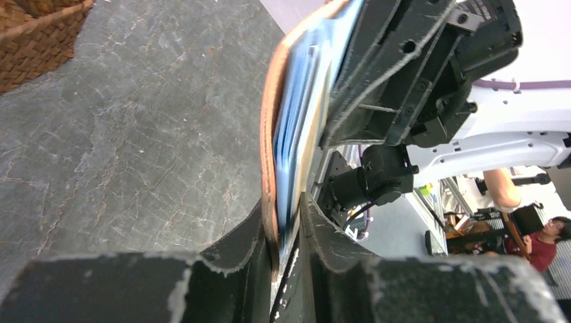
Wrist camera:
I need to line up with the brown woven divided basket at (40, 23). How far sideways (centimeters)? Left 16 centimeters.
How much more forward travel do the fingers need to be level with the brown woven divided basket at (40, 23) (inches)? ~4 inches.
